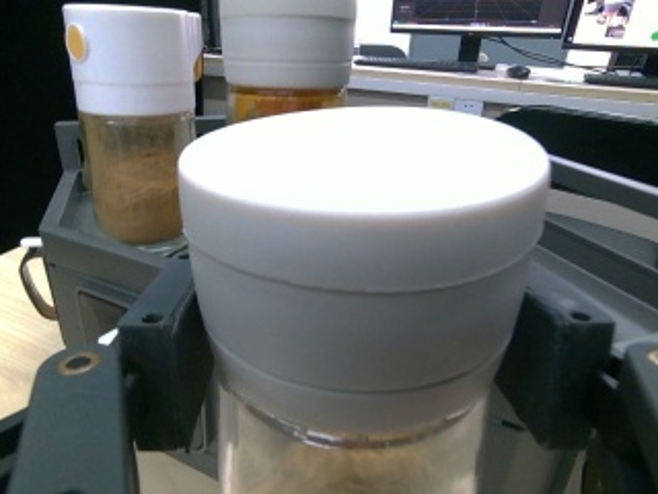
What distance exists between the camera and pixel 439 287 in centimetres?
5.9

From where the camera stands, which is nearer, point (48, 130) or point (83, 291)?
point (83, 291)

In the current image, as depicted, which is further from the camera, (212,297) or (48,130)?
(48,130)

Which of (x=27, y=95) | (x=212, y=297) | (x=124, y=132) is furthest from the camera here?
(x=27, y=95)

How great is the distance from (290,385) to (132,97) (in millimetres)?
193

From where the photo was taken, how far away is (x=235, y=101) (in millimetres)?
196

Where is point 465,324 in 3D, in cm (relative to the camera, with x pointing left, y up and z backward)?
(-1.9, -1.1, -6.5)

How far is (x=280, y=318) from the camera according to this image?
0.202 feet

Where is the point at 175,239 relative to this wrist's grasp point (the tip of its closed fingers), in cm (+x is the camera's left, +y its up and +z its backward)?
(9.4, 1.1, -15.0)

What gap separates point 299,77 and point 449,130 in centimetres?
11.8

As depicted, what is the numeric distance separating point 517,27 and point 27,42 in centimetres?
161.9

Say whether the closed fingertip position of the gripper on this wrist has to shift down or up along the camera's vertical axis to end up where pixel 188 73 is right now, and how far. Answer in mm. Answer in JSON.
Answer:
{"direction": "up", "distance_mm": 95}

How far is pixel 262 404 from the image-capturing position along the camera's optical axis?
0.236 feet

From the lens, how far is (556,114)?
89.2 centimetres

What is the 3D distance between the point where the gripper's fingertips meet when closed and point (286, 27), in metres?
0.111

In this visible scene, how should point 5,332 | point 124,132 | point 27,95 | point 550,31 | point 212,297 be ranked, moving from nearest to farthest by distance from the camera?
point 212,297 < point 124,132 < point 5,332 < point 27,95 < point 550,31

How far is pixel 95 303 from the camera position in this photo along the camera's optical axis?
25.4 cm

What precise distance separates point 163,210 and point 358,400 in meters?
0.211

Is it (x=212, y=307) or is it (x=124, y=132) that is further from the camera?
(x=124, y=132)

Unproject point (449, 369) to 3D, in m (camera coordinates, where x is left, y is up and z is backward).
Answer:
(-0.018, -0.018, -0.068)

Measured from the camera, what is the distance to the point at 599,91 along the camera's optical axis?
1.351 meters

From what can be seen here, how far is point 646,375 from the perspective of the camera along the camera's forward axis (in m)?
0.064

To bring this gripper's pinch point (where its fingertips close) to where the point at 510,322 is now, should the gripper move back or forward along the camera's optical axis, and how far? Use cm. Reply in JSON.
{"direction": "back", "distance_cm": 3.7}

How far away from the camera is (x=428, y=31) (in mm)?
1758

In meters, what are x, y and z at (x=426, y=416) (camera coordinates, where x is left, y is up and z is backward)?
(-0.015, -0.027, -0.071)

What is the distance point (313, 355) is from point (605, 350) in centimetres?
4.9

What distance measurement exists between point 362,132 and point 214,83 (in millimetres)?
1842
